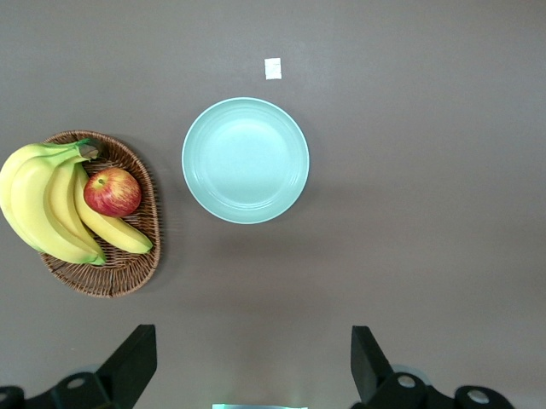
1. What left-right and up-down translation of the end effector aligns it with the small pale tag at pixel [273, 68], leaving depth alone, in m? Format: JSON Positive means left and down.
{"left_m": -0.006, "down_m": -0.244}
